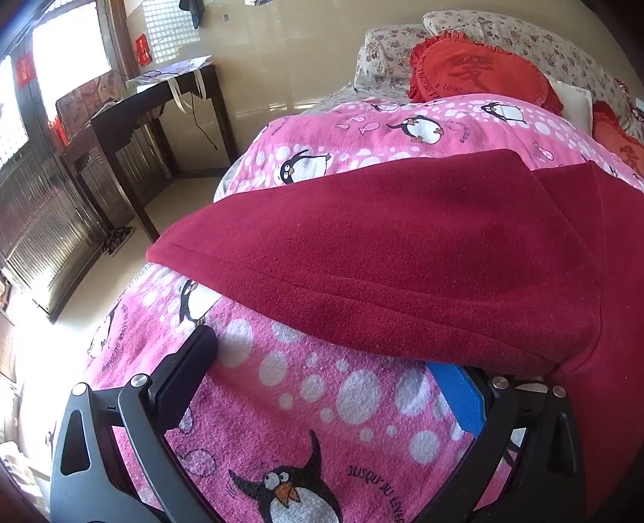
<question>I'm wondering how far the pink penguin blanket seen at (x=322, y=422) is from the spot at (x=203, y=301). Use a full sentence.</question>
<answer>The distance of the spot at (x=203, y=301) from the pink penguin blanket seen at (x=322, y=422) is about 88 mm.</answer>
<question>How much distance separates the camera from the spot at (x=251, y=204)? Use a full sentence.</question>
<answer>The spot at (x=251, y=204) lies at roughly 193 mm from the camera.</answer>
<question>Length of the straight line joining the dark wooden side table seen at (x=153, y=105) and the dark red fleece garment seen at (x=423, y=257)? Use a full sentence.</question>
<answer>Between the dark wooden side table seen at (x=153, y=105) and the dark red fleece garment seen at (x=423, y=257), the distance is 1354 mm.</answer>
<question>Is it the case that the pink penguin blanket seen at (x=322, y=422) lies farther from the camera than the spot at (x=203, y=301)? (yes/no)</question>
<answer>no</answer>
<question>Next: the spot at (x=472, y=107) or the dark wooden side table seen at (x=153, y=105), which is closer to the camera? Use a full sentence.</question>
<answer>Of the spot at (x=472, y=107) and the dark wooden side table seen at (x=153, y=105), the one in front from the camera's view is the spot at (x=472, y=107).</answer>
<question>Depth reading at the dark red fleece garment seen at (x=423, y=257)? Use a full sentence.</question>
<answer>The distance from the camera to the dark red fleece garment seen at (x=423, y=257) is 107 mm.</answer>
<question>Let me know the depth of the spot at (x=455, y=430). Use a full sentence.</question>
<answer>Relative to the camera, the spot at (x=455, y=430) sits at a depth of 76 mm.</answer>
